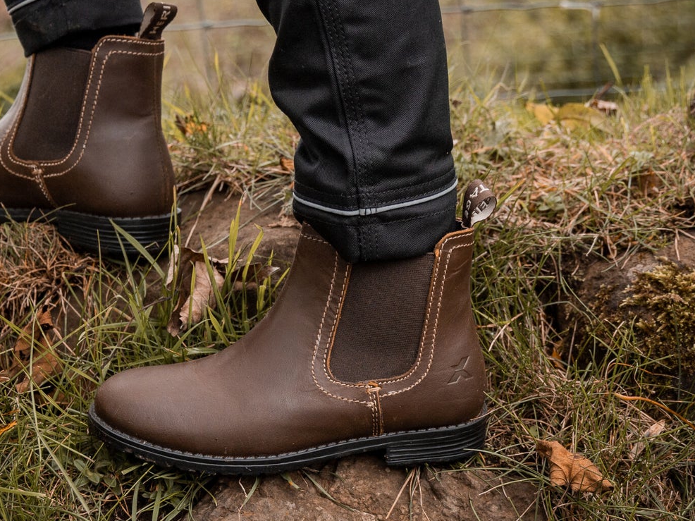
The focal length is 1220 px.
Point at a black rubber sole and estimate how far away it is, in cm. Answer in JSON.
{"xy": [265, 464], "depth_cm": 94.4}
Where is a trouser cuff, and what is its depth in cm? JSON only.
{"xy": [384, 230], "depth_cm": 89.2}
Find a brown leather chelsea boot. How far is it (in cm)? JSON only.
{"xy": [322, 370], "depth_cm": 94.5}
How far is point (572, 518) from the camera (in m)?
0.957
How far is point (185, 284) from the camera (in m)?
1.057
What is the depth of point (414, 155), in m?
0.873
